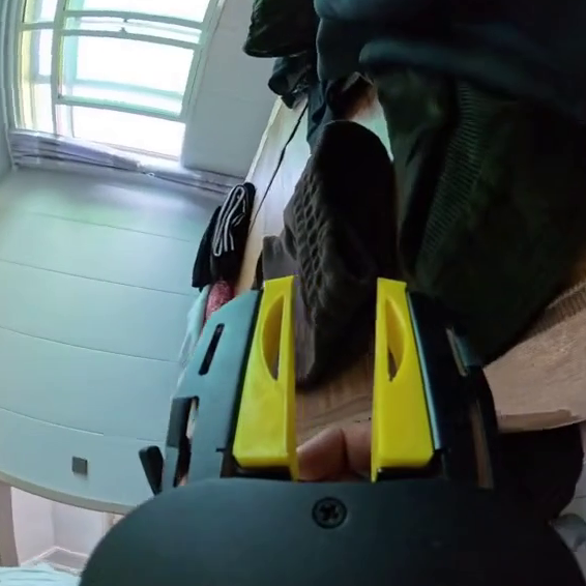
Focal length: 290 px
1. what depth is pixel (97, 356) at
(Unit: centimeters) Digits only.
174.0
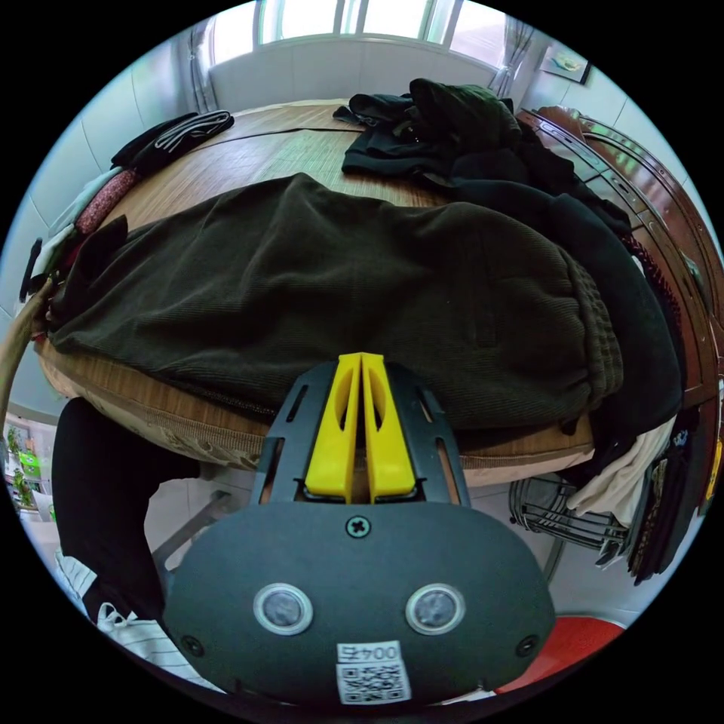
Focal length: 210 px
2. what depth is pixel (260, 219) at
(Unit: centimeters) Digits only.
19.3
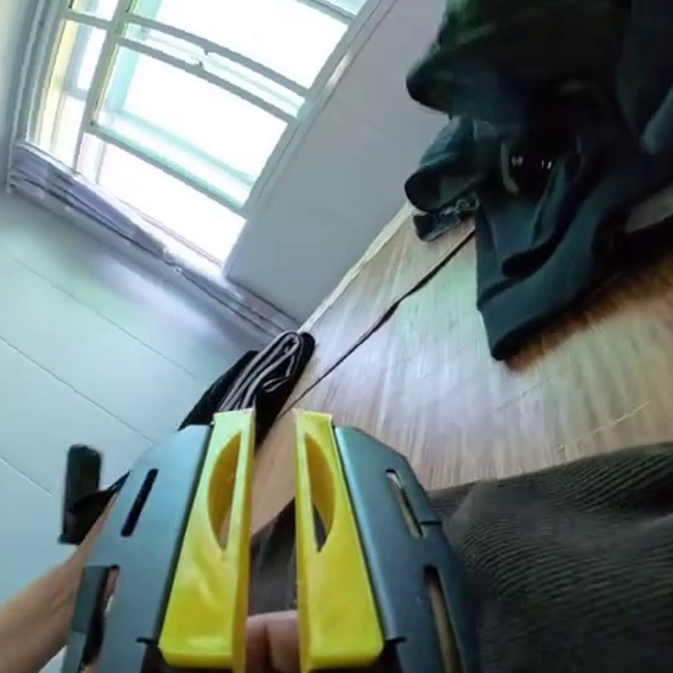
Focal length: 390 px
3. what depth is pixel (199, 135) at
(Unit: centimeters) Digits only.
226.4
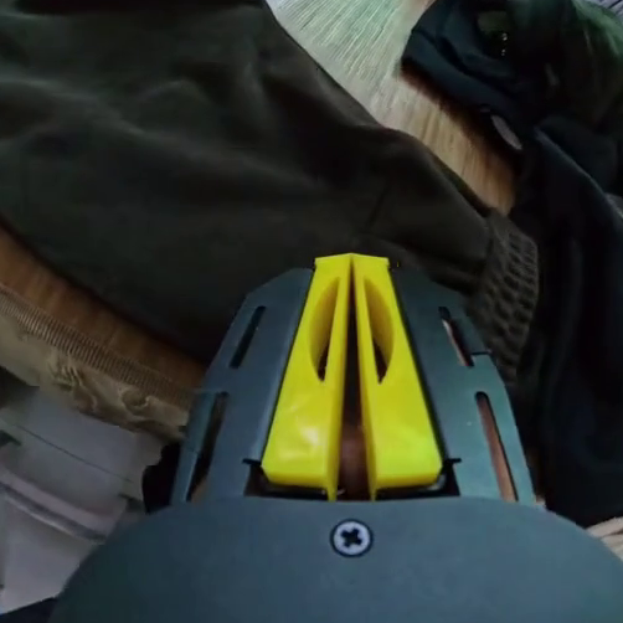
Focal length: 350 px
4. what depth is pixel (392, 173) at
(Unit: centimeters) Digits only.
24.6
